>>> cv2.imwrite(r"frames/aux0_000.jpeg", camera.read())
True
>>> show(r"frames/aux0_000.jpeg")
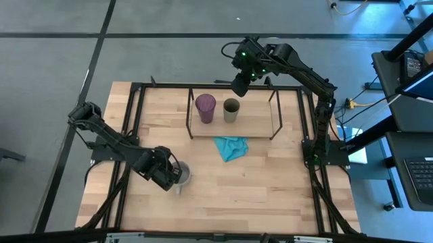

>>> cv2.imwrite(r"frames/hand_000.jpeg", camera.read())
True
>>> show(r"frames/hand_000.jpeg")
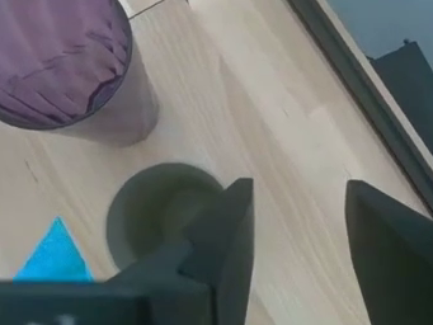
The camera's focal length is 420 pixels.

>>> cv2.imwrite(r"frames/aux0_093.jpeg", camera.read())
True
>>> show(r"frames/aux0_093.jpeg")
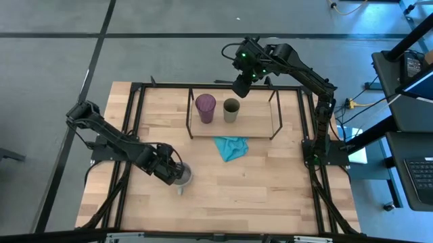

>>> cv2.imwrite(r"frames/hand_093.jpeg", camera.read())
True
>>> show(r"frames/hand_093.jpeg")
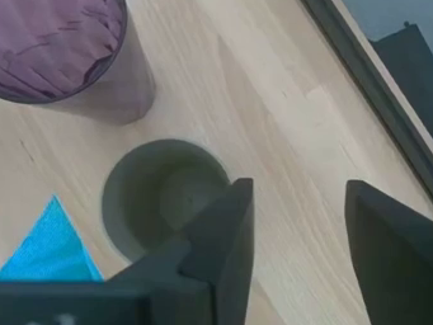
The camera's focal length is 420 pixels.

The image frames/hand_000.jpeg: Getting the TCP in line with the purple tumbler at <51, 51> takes 14.6 cm left and 1.3 cm up.
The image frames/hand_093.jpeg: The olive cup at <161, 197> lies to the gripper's left.
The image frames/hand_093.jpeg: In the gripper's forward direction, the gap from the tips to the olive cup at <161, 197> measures 21.8 cm.
